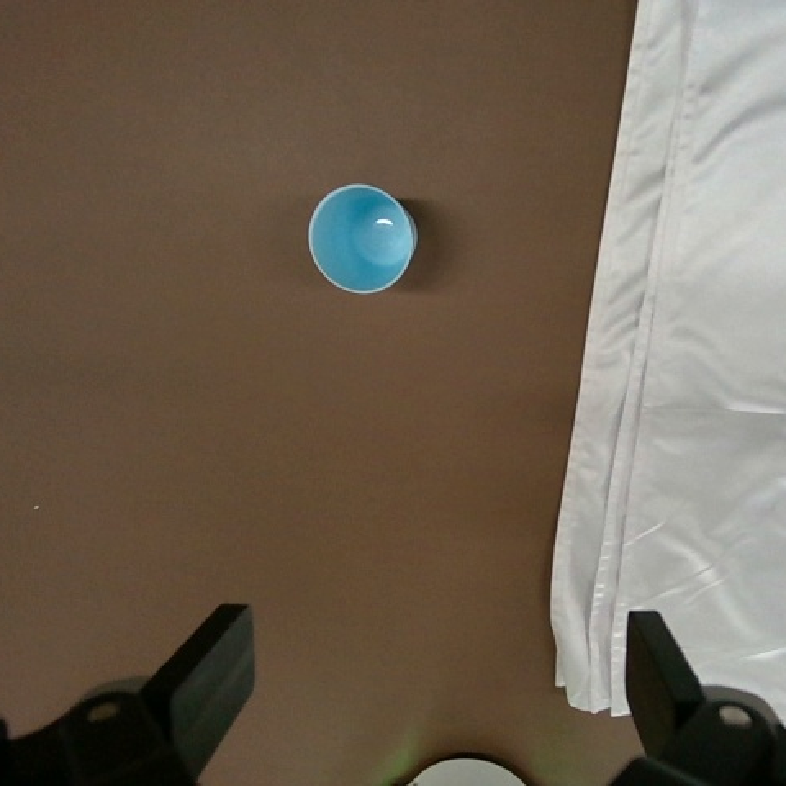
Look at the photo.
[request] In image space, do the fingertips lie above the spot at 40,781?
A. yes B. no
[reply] A. yes
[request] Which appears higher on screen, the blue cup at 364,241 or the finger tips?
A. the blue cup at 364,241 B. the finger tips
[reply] A. the blue cup at 364,241
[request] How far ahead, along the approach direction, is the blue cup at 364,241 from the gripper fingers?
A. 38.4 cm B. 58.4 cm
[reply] A. 38.4 cm
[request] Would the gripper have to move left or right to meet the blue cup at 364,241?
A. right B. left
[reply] B. left
